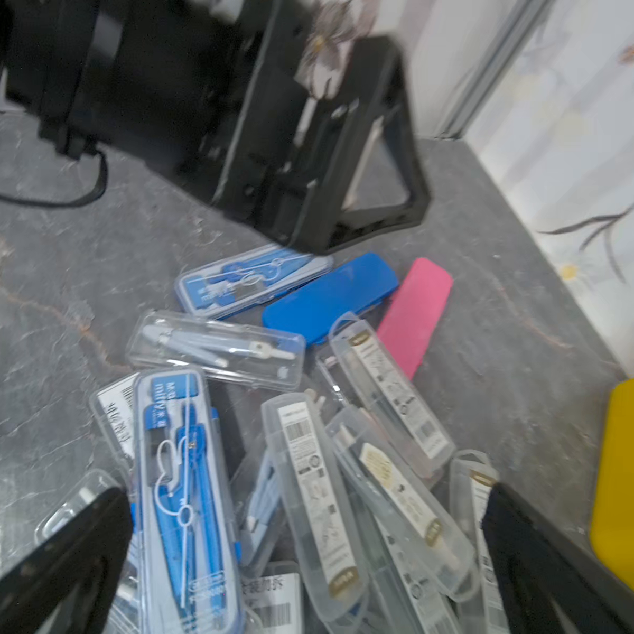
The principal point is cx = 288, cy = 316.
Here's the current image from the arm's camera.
**What move, in mm along the camera axes (x right, y forward, z up), would bring the gripper's fingertips exactly to the white label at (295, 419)?**
(-4, 170, -26)

**Tell me where the barcode sticker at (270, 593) is, measured from the fingertips: x, y, z in mm, camera axes x right, y forward, z up.**
(-20, 139, -124)

